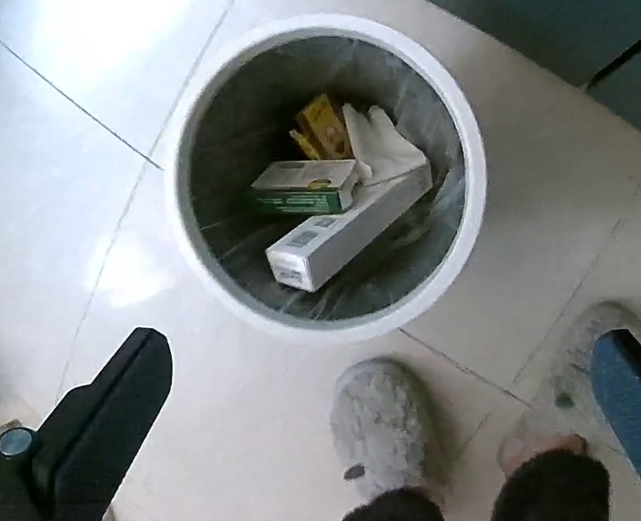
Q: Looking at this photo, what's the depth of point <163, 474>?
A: about 819 millimeters
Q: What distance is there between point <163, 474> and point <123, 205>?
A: about 470 millimeters
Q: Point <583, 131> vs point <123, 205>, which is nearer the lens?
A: point <583, 131>
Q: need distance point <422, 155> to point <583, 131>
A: about 197 millimeters
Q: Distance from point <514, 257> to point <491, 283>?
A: about 42 millimeters
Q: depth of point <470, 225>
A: about 341 millimeters
